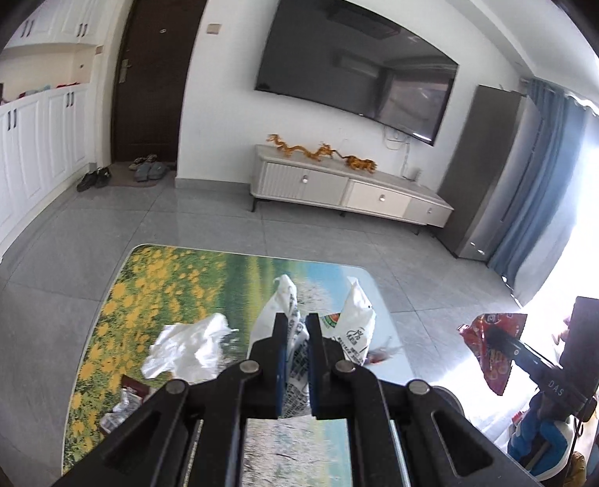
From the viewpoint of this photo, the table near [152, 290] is 0.4 meters away.
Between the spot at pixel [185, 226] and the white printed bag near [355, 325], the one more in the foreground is the white printed bag near [355, 325].
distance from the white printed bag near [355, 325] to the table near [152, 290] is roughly 0.4 meters
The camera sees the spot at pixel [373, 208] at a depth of 1.8 meters.
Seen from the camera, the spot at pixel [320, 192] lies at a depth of 1.6 meters.
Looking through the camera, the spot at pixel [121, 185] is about 1.6 meters away.
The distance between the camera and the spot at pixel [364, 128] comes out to 1.7 meters.
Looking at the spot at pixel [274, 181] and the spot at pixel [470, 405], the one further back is the spot at pixel [274, 181].
